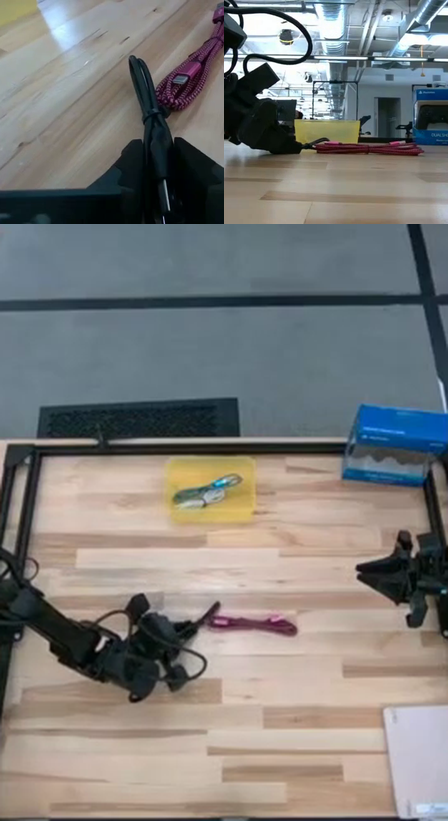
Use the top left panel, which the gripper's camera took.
**Question:** How far into the scene is the spot at (72, 149), counting from the camera?
**Answer:** approximately 0.113m

**Question:** What distance is the spot at (223, 50) from the camera at?
**Answer:** approximately 0.152m

**Question:** Which sits further from the lens, the spot at (185, 160) or the spot at (188, 10)?
**Answer:** the spot at (188, 10)

**Question:** Does the spot at (80, 182) sit beyond the 0.22m mark from the camera? True or false?
**Answer:** false

**Question:** Estimate how far from the lens the spot at (122, 117) is.
**Answer:** approximately 0.123m

**Question:** how far is it the spot at (80, 182) to the spot at (72, 149)
**Answer:** approximately 0.021m

**Question:** Please report the distance between the lens and the spot at (95, 12).
**Answer:** approximately 0.235m

